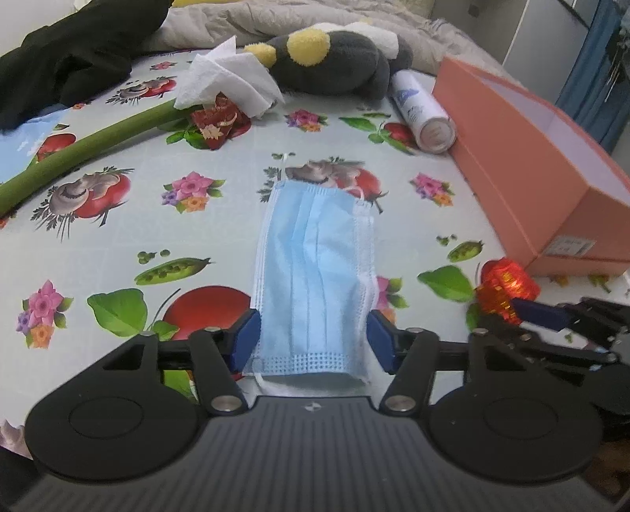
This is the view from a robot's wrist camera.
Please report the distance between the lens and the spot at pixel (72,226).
Close to 0.201 m.
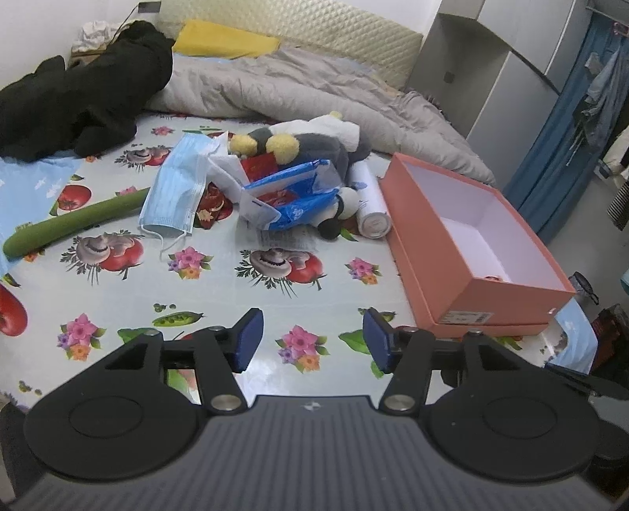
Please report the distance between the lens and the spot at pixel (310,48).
Close to 1.646 m.
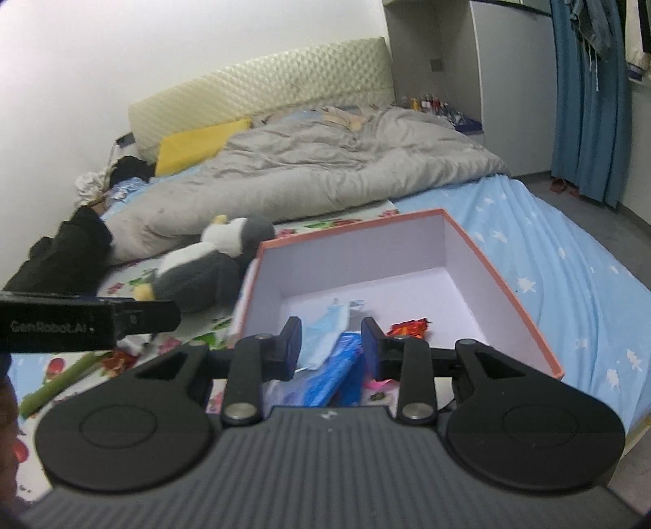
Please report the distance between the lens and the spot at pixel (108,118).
Close to 1.640 m.
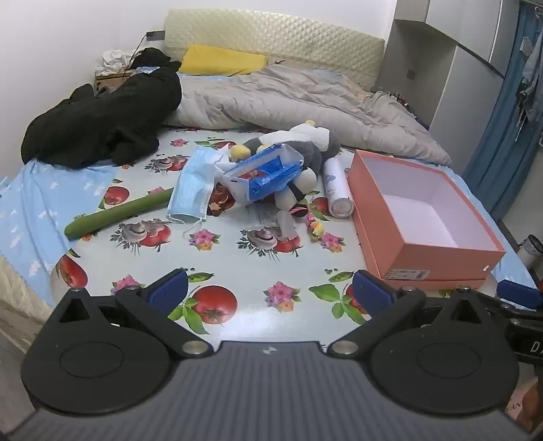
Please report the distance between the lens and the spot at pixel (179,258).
Close to 0.418 m.
